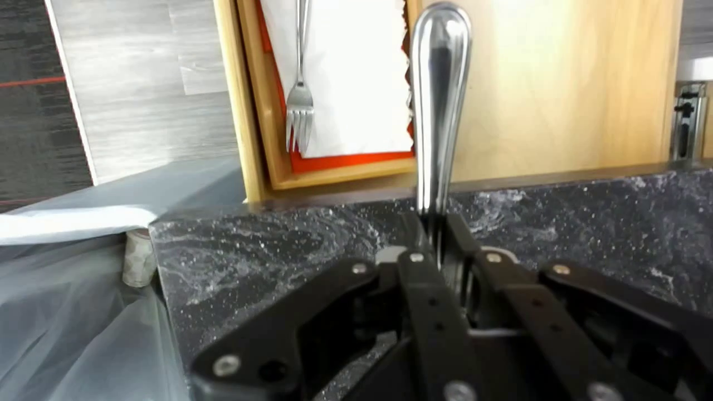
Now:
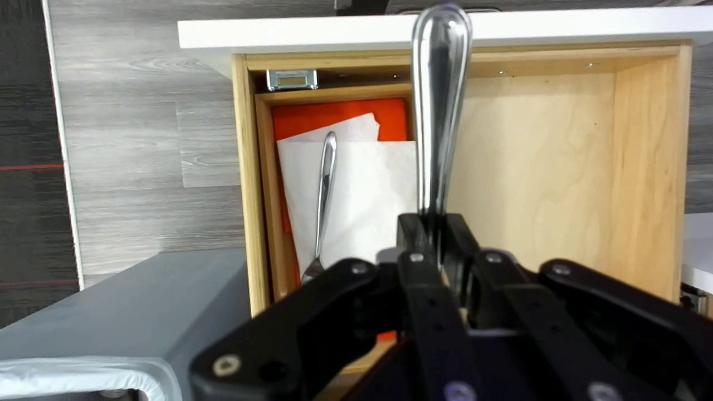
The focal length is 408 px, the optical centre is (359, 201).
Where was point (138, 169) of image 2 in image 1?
[138, 78]
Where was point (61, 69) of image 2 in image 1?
out of view
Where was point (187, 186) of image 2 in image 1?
[188, 93]
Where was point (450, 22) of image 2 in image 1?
moved
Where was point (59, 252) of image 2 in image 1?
[74, 166]
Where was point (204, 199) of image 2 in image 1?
[206, 106]
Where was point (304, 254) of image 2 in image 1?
[287, 77]
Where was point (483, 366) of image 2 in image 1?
on the gripper
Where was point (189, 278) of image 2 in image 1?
[195, 171]
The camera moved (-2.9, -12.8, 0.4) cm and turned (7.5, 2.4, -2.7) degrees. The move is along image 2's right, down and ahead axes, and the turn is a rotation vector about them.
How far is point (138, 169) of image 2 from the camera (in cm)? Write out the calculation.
In image 1: (138, 78)
Lens distortion: small
Without the rotation = (138, 78) rotated by (-7.5, -2.4, 2.7) degrees = (128, 122)
Disparity in y = 122 - 169 = -47 px
Pixels from centre = 122 - 201 = -79 px
Depth = (focal length * move down - pixels from centre * move ahead) / disparity = (408 * (-12.8) - (-79) * 0.4) / (-47) = (-5222.4 - (-31.6)) / (-47) = -5190.8 / (-47) = 110.4 cm
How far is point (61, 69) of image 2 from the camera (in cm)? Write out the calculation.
In image 1: out of view, so can't triangulate
Depth by eye ~ 105.6 cm
